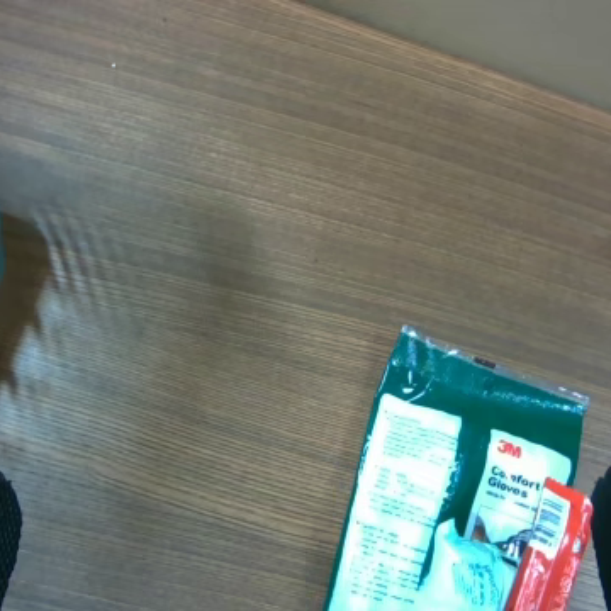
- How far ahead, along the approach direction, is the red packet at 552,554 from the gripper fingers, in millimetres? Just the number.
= 156
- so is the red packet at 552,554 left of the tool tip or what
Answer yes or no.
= No
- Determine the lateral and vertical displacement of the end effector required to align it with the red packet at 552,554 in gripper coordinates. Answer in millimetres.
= 147 to the right; 203 down
